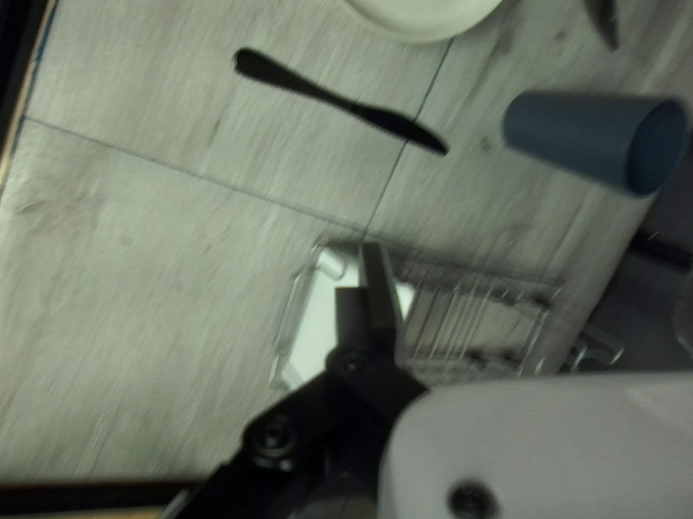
ok so the spot at <222, 79> and the spot at <532, 80>, which one is further away from the camera in this shot the spot at <532, 80>
ok so the spot at <28, 284> and the spot at <395, 351>, which one is further away from the camera in this shot the spot at <28, 284>
Distance of the spot at <140, 281> from the lens? Give it in centimetres. A rough figure will do. ~42 cm
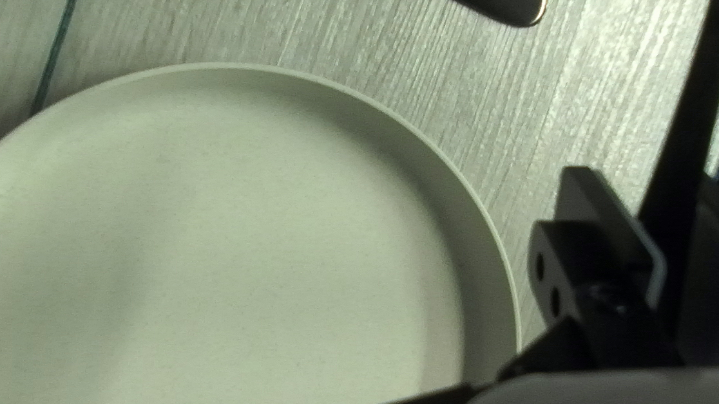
Distance of the spot at <120, 325> from the lens? Give it in centimetres. A rough figure will do. ~29 cm
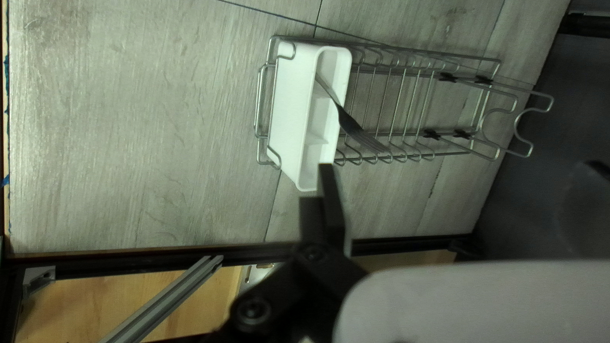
Distance of the spot at <338, 27> from the lens? Give it in centimetres. A rough figure will do. ~49 cm
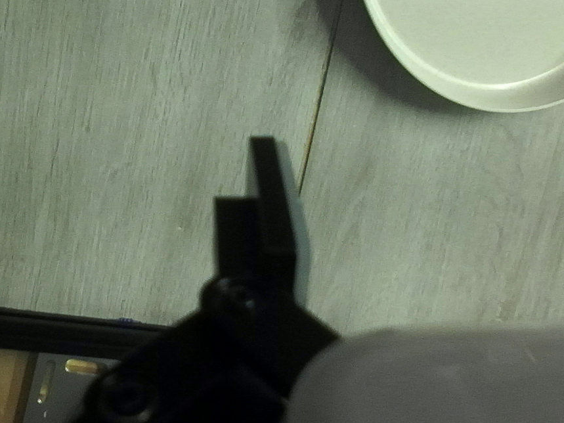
Distance of the spot at <360, 232> from the lens? Give it in centimetres. A rough figure will do. ~52 cm
